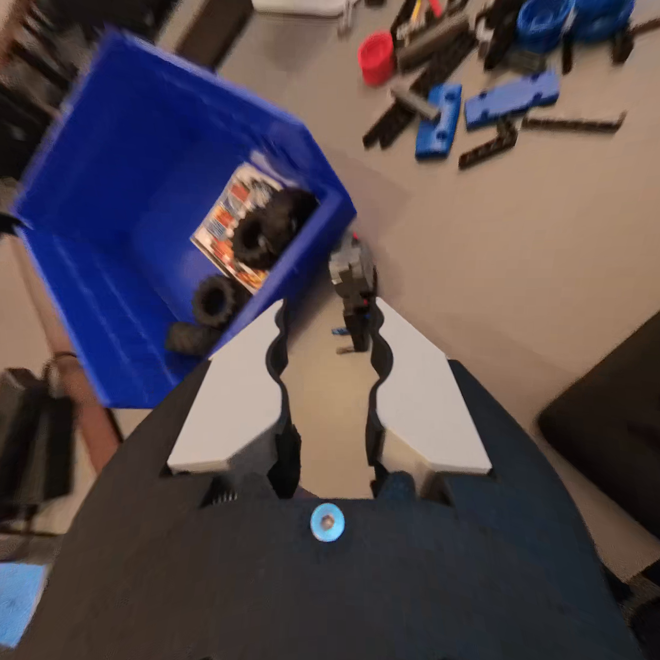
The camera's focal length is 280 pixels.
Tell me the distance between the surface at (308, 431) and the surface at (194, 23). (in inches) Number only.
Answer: 22.2
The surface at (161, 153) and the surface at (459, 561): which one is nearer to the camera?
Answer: surface at (459, 561)
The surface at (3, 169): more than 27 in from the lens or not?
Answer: Yes.
